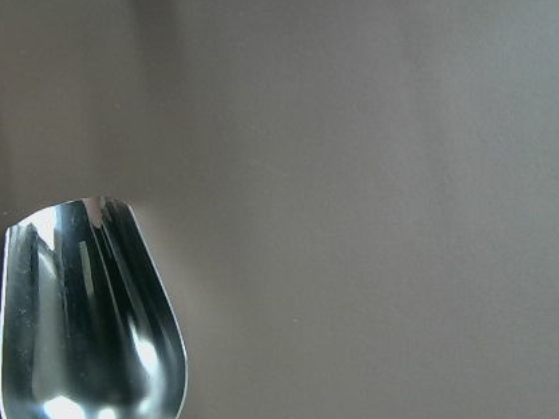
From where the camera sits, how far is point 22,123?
1.163 feet

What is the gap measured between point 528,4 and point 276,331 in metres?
0.24

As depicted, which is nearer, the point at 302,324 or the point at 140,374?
the point at 140,374

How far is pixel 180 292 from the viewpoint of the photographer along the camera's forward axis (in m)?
0.35

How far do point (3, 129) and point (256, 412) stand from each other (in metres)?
0.22

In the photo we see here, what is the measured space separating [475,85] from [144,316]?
0.757 feet

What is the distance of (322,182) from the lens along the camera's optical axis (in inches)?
14.16

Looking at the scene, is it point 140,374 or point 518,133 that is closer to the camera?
point 140,374

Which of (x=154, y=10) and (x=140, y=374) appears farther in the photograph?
(x=154, y=10)

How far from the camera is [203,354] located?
0.35m

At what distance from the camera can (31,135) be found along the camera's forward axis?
354 mm

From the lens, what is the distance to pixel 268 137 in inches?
14.18

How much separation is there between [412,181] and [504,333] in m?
0.10

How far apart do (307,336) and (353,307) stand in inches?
1.22

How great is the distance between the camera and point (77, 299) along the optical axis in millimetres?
335

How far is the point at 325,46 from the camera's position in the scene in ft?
1.20

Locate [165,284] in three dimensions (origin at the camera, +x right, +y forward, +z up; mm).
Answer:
(-66, 353, -43)

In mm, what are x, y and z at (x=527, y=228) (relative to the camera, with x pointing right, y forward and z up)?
(142, 363, -11)

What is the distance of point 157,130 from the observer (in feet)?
1.17

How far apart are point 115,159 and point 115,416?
0.470 ft

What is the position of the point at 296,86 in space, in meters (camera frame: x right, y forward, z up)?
(0.010, 0.363, 0.072)
